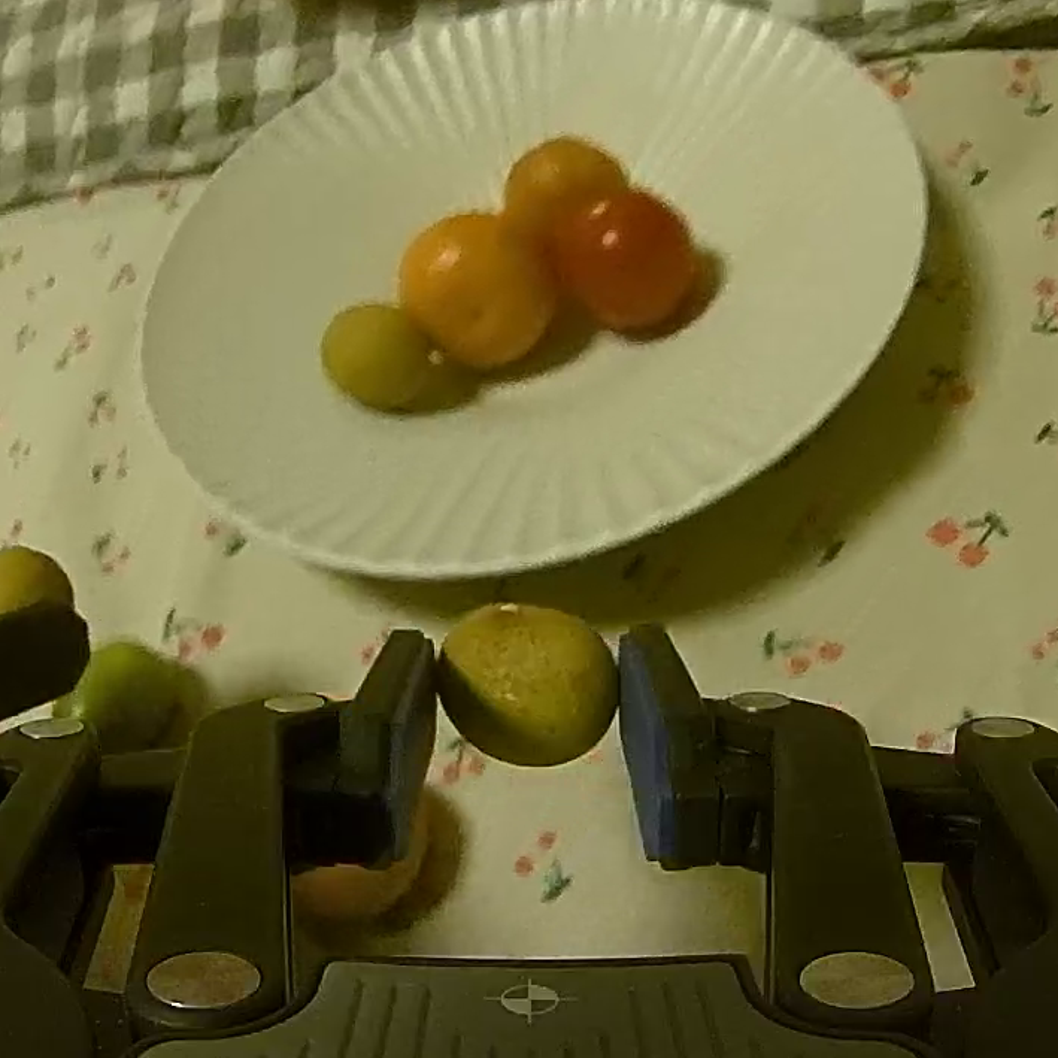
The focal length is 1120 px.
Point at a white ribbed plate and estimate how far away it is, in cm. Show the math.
Location: (734, 112)
Opposite edges: (174, 452), (897, 114)
Size in the image = √((897 − 174)² + (452 − 114)²) = 798 px
Real size ≈ 20.5 cm
Depth = focal length × real size / size in the image = 1120 × 20.5 / 798 = 28.8 cm
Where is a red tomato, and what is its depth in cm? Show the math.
Location: (625, 254)
Opposite edges: (598, 200), (660, 324)
Size in the image = √((660 − 598)² + (324 − 200)²) = 139 px
Real size ≈ 3.5 cm
Depth = focal length × real size / size in the image = 1120 × 3.5 / 139 = 28.2 cm
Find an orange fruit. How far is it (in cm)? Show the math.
Location: (476, 288)
Opposite edges: (420, 232), (537, 343)
Size in the image = √((537 − 420)² + (343 − 232)²) = 161 px
Real size ≈ 4.2 cm
Depth = focal length × real size / size in the image = 1120 × 4.2 / 161 = 29.2 cm
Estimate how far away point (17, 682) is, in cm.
16.6
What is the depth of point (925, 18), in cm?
32.5
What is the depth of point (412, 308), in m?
0.289
